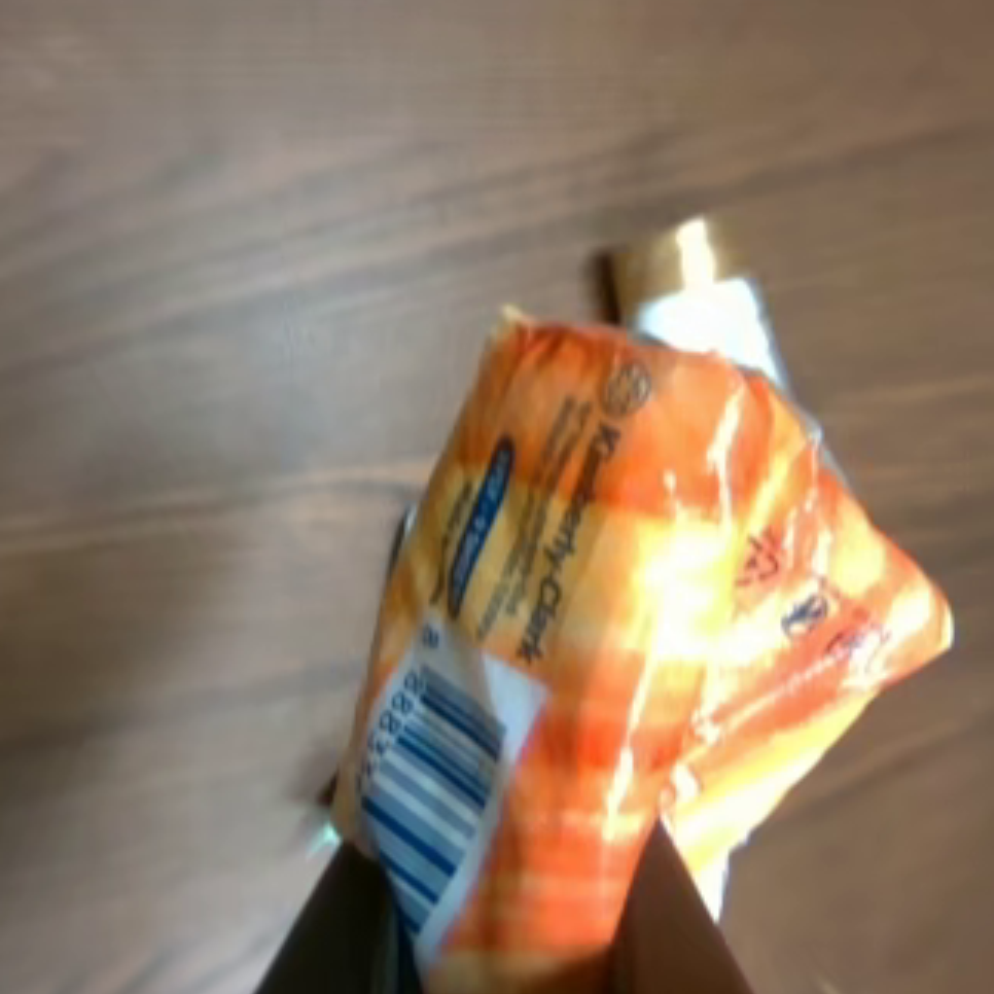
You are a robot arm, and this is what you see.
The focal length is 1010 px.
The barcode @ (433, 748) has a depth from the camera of 7 cm.
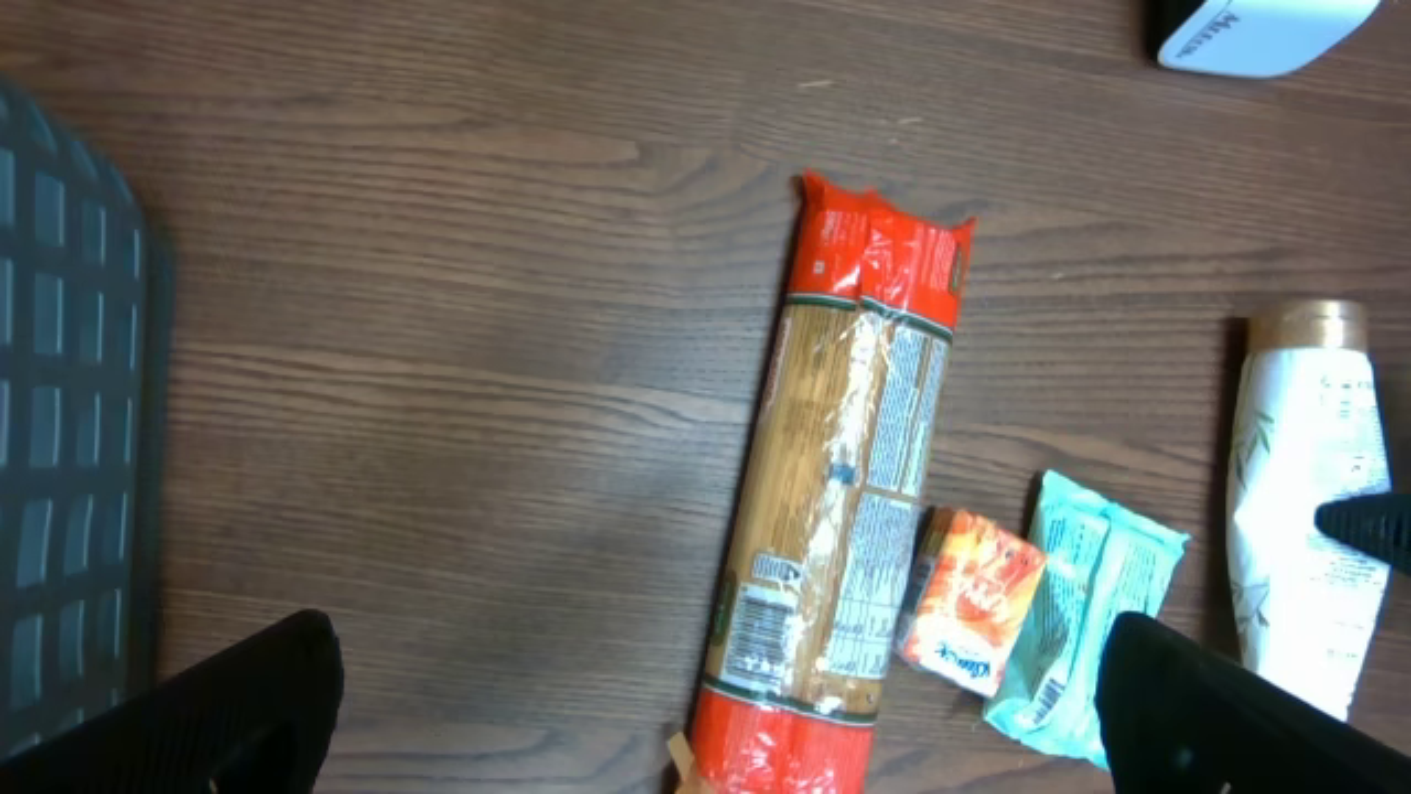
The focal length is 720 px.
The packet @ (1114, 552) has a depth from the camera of 35 cm.
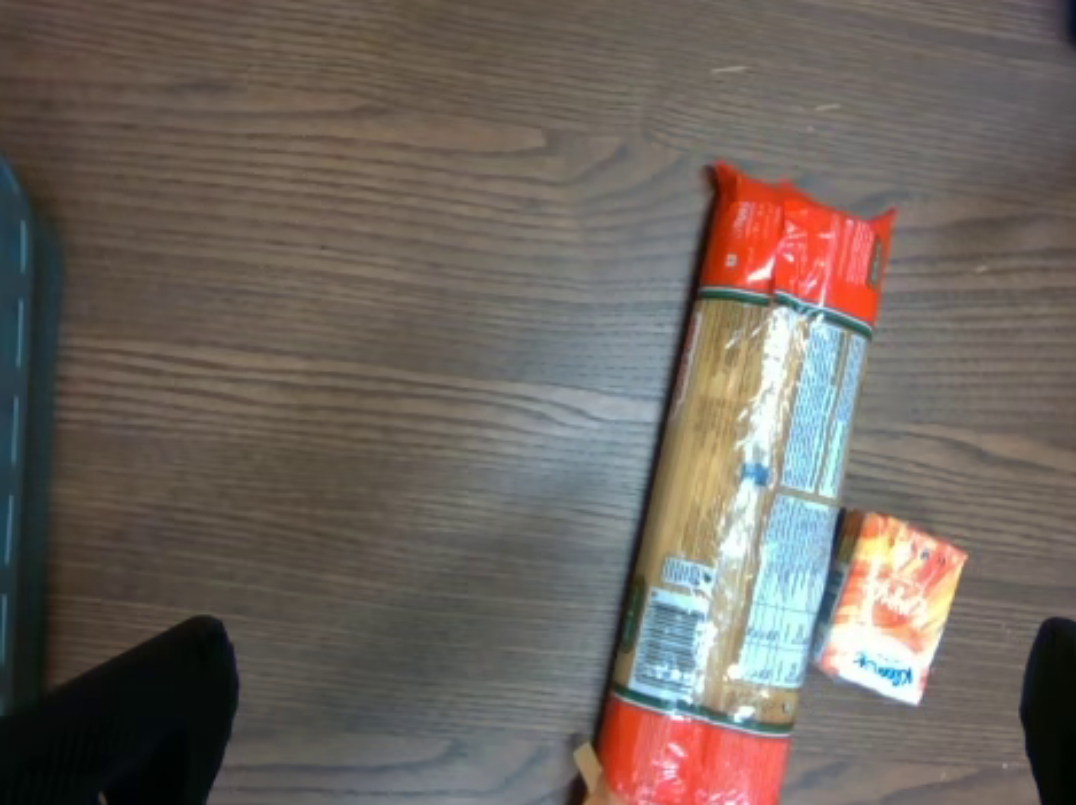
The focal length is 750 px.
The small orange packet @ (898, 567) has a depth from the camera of 33 cm.
